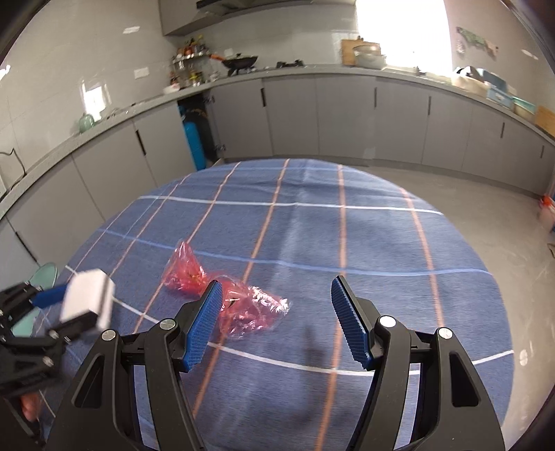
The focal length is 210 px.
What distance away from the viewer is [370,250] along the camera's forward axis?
20.1 cm

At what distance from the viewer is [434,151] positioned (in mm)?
1283

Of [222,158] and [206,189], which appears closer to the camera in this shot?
[206,189]

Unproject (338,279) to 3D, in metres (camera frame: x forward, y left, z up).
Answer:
(0.110, -0.034, -0.028)

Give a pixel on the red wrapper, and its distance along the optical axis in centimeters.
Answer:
(250,309), 16.7 centimeters

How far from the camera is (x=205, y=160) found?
5.705 ft

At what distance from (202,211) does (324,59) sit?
200.7 cm

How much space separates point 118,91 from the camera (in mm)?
1085

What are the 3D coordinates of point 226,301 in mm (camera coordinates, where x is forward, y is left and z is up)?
(170, 40, -62)

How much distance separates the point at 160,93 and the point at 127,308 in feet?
6.876

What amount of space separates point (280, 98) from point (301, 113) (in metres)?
0.198

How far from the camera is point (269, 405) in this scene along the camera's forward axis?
0.110 m

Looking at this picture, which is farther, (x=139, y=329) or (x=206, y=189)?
(x=206, y=189)

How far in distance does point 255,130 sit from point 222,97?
0.392 m

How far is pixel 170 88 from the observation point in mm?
1297

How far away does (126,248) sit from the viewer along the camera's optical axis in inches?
9.89

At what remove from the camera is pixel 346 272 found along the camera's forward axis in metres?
0.188

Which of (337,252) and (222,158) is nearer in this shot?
(337,252)
